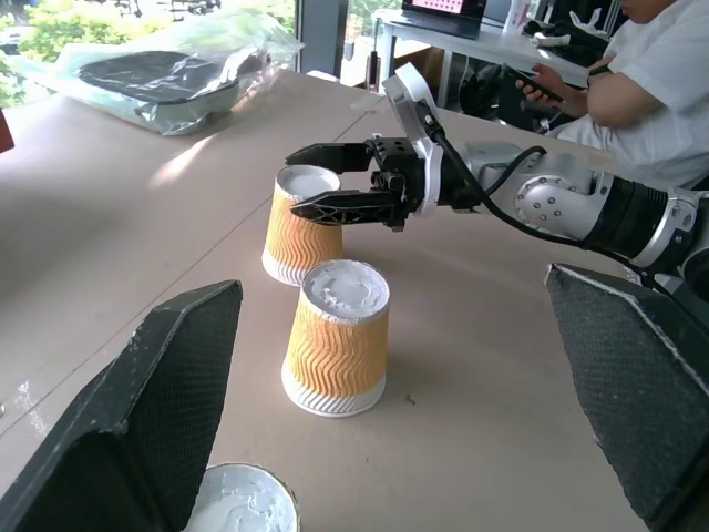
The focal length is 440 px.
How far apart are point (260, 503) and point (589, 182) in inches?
12.08

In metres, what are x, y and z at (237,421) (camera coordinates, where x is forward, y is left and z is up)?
(0.267, 0.071, -0.095)

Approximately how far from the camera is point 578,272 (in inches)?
3.54

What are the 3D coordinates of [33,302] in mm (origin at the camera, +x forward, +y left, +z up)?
(319, 236, -26)

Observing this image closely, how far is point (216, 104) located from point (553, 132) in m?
0.796

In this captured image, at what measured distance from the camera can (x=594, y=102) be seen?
2.968ft

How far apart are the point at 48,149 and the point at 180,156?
0.464 feet

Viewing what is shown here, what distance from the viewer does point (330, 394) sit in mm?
279

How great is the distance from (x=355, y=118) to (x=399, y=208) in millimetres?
376

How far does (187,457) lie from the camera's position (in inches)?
2.77

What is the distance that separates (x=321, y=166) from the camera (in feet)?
1.224

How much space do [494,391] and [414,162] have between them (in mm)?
177

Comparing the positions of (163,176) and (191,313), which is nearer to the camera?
(191,313)

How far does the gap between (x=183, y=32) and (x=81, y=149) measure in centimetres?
32.0

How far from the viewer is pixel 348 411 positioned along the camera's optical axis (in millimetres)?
284

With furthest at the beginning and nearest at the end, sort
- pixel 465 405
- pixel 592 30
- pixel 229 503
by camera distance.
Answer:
pixel 592 30, pixel 465 405, pixel 229 503

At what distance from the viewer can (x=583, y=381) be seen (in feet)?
0.282

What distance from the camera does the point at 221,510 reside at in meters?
0.152

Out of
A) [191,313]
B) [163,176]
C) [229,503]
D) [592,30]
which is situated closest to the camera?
[191,313]

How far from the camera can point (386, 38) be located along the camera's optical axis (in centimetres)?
140.6

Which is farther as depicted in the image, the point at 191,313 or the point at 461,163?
the point at 461,163

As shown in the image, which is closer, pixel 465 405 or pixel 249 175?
pixel 465 405

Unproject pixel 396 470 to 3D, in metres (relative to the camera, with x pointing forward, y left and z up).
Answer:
(0.260, -0.025, -0.122)
